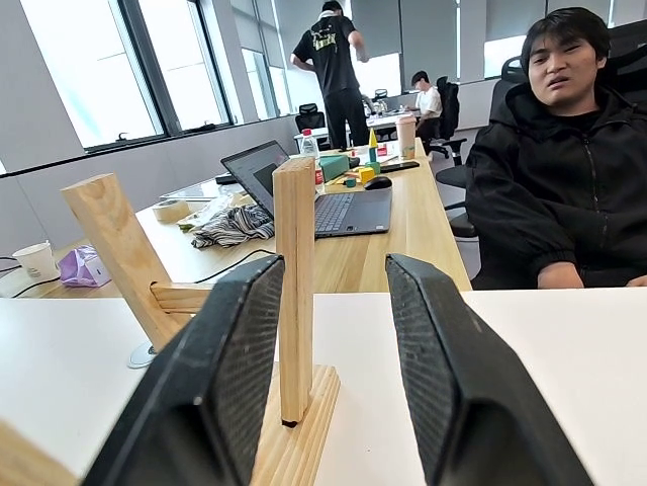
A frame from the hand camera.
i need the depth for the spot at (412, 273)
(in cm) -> 7.7 cm
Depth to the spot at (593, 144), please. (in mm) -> 773 mm
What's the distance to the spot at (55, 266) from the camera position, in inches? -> 29.8 in
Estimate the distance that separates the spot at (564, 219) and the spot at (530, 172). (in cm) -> 15.7 cm
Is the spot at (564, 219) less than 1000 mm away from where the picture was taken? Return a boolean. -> true
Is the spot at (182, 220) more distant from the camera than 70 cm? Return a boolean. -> true
